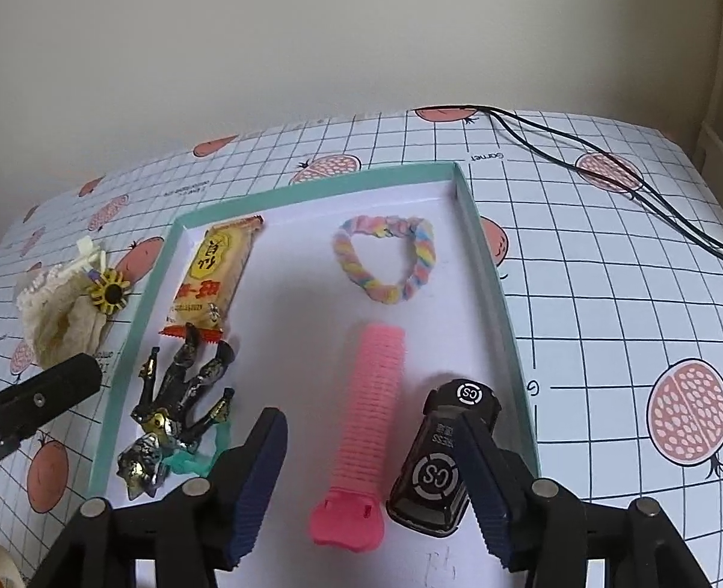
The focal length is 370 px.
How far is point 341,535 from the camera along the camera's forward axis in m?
0.120

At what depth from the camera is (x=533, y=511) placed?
0.216ft

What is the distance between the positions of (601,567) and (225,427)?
0.209 m

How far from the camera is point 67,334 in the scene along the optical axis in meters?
0.237

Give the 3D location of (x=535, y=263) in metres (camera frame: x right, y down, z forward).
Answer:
(0.111, -0.021, 0.218)

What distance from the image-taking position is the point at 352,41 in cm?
35.8

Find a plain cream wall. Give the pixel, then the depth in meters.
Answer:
(300, 15), 0.338 meters

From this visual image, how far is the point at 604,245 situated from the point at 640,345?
0.079 meters

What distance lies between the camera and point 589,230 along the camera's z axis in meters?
0.226

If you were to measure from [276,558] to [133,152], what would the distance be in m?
0.600

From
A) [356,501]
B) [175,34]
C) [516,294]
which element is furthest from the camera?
[175,34]

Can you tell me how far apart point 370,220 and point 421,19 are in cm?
27.7

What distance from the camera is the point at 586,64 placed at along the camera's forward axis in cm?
30.9

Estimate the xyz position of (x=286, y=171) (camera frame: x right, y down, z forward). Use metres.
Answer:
(-0.073, -0.120, 0.343)

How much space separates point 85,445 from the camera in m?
0.200

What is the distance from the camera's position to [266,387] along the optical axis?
200 millimetres

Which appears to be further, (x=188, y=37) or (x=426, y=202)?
(x=188, y=37)

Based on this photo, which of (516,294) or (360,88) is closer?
(516,294)
